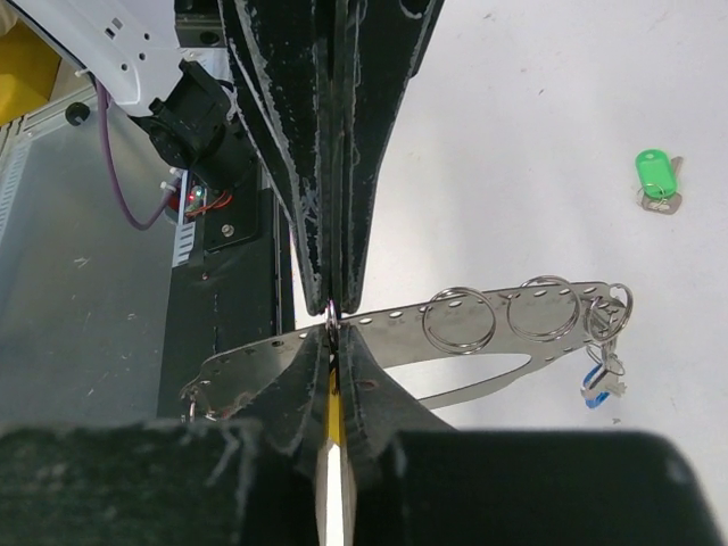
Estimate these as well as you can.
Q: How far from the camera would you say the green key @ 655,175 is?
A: around 391 millimetres
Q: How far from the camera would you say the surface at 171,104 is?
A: around 468 millimetres
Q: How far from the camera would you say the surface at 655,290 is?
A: around 363 millimetres
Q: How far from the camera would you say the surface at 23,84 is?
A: around 2126 millimetres
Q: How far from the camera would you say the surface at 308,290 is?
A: around 130 millimetres
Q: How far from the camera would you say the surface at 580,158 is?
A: around 430 millimetres
